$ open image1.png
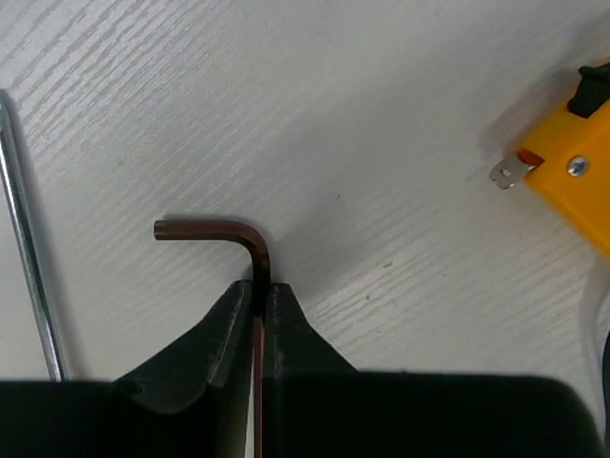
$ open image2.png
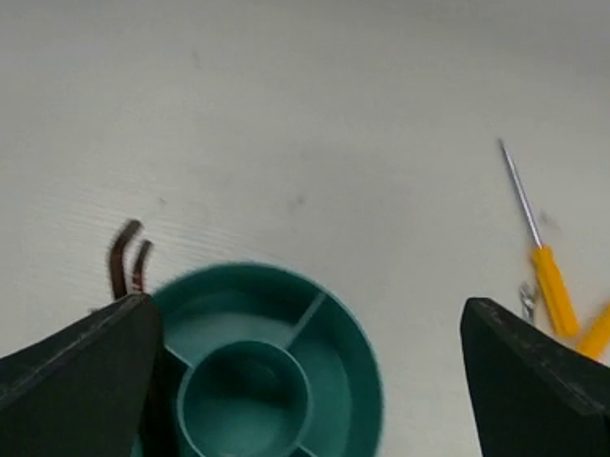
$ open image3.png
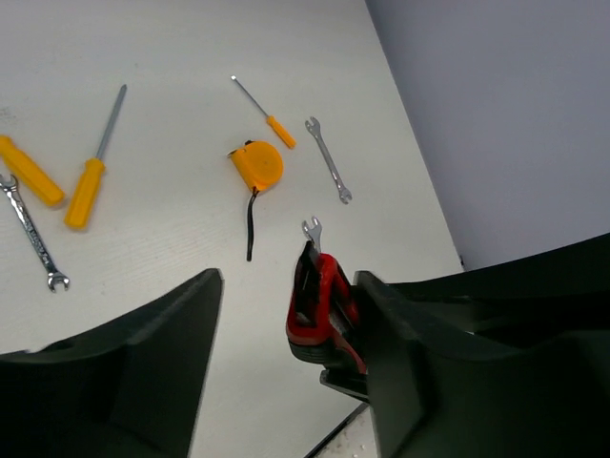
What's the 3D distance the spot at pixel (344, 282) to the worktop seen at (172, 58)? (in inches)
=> about 15.8 inches
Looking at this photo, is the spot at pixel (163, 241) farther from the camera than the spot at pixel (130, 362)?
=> yep
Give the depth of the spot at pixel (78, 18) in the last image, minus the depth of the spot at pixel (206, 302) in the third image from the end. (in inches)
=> 8.8 inches
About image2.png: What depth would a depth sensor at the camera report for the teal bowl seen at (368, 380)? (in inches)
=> about 13.8 inches
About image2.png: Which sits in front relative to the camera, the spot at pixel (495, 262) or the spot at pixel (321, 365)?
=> the spot at pixel (321, 365)
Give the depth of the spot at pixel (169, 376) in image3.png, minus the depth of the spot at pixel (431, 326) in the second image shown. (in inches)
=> -13.9 inches
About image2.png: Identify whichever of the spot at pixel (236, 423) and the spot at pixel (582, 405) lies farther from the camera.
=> the spot at pixel (236, 423)
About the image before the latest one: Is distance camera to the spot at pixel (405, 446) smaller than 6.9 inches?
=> nope
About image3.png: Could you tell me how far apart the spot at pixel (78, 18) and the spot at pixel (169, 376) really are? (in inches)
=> about 16.7 inches
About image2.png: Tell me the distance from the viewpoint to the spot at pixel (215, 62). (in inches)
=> about 18.9 inches
